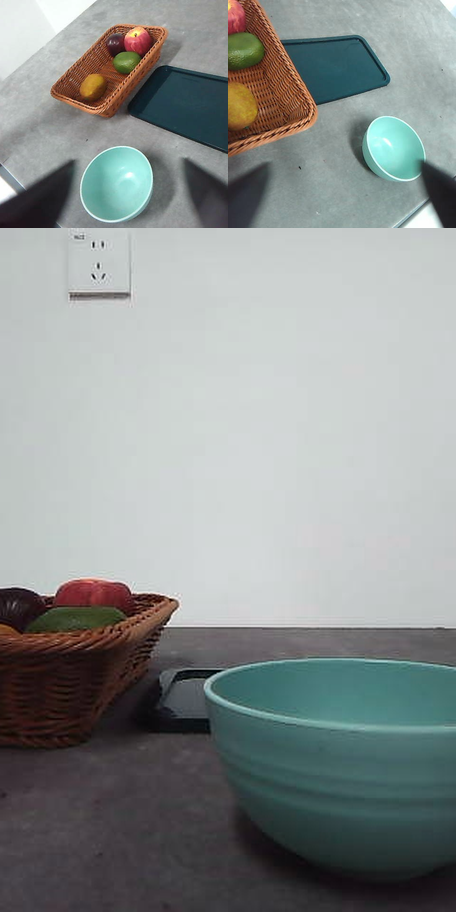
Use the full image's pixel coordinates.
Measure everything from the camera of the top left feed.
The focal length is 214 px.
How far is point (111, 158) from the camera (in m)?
0.38
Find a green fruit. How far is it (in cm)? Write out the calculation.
Pixel: (126, 61)
Opposite edges: (116, 70), (134, 52)
Span in the image = √((134 - 116)² + (70 - 52)²) = 25 px
Real span ≈ 6.2 cm
Distance from the camera = focal length × real span / span in the image = 214 × 6.2 / 25 = 53.1 cm
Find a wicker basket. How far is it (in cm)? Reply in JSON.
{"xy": [75, 93], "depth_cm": 56.8}
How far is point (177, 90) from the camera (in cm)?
47.8
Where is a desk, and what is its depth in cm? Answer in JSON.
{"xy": [201, 28], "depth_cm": 59.1}
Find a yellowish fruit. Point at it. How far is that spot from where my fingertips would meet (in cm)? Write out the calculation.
Where the fingertips would meet: at (130, 164), depth ≈ 12.3 cm
Yellowish fruit: at (92, 86), depth ≈ 49.6 cm
Ahead = object depth - fingertip depth = 49.6 - 12.3 = 37.3 cm
Right of the fingertips ≈ -8.4 cm
Down from the fingertips ≈ -9.2 cm
Straight-line distance = √(ahead² + right² + down²) = √(37.3² + (-8.4)² + (-9.2)²) = 39.3 cm
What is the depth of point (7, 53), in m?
1.33
